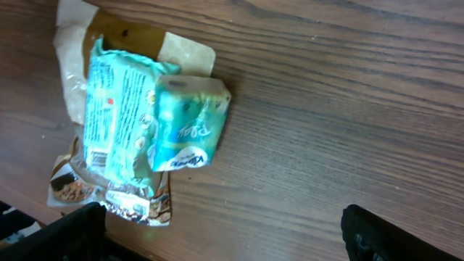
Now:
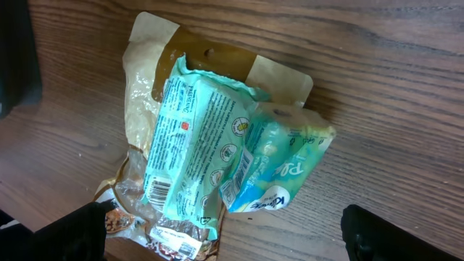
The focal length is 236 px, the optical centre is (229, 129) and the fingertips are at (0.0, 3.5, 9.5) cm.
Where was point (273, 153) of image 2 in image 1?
[170, 118]
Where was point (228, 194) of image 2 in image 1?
[151, 156]
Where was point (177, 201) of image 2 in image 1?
[113, 167]
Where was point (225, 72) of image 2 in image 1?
[140, 49]
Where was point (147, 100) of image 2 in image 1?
[81, 80]
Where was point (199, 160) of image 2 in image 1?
[122, 129]
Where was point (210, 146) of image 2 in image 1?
[131, 117]
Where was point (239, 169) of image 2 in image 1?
[155, 134]
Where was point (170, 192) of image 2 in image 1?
[107, 160]
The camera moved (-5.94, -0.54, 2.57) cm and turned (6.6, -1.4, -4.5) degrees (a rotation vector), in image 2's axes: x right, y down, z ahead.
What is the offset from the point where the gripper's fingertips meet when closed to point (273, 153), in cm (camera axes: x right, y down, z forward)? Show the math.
Match in image 1: (170, 118)
Lens distortion: small
Corrected for the turn = (170, 118) rotated by (-6.6, 1.4, 4.5) degrees = (176, 141)
Disparity in x = 176 - 273 = -97 px
Pixels from centre = 176 - 229 = -53 px
Depth = (focal length * move right - pixels from centre * move ahead) / disparity = (236 * (-5.94) - (-53) * 2.57) / (-97) = (-1401.84 - (-136.21)) / (-97) = -1265.63 / (-97) = 13.0 cm
Right of the camera = (x - centre x) * depth / focal length = (273 - 229) * 13.0 / 236 = 2.4 cm
Down from the camera = (y - centre y) * depth / focal length = (153 - 129) * 13.0 / 236 = 1.3 cm
From the fingertips = (right, down, depth) - fingertips = (2.4, 1.3, 13.0) - (0.0, 3.5, 9.5) = (2.4, -2.2, 3.5) cm
Between the fingers? no
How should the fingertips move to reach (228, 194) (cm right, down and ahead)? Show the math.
Match in image 1: (151, 156)
Lens distortion: small
Corrected for the turn = (151, 156) rotated by (-6.6, 1.4, 4.5) degrees = (153, 178)
Disparity in x = 153 - 228 = -75 px
Pixels from centre = 153 - 229 = -76 px
Depth = (focal length * move right - pixels from centre * move ahead) / disparity = (236 * (-5.94) - (-76) * 2.57) / (-75) = (-1401.84 - (-195.32)) / (-75) = -1206.52 / (-75) = 16.1 cm
Right of the camera = (x - centre x) * depth / focal length = (228 - 229) * 16.1 / 236 = -0.1 cm
Down from the camera = (y - centre y) * depth / focal length = (194 - 129) * 16.1 / 236 = 4.4 cm
From the fingertips = (right, down, depth) - fingertips = (-0.1, 4.4, 16.1) - (0.0, 3.5, 9.5) = (-0.1, 0.9, 6.6) cm
Between the fingers? no
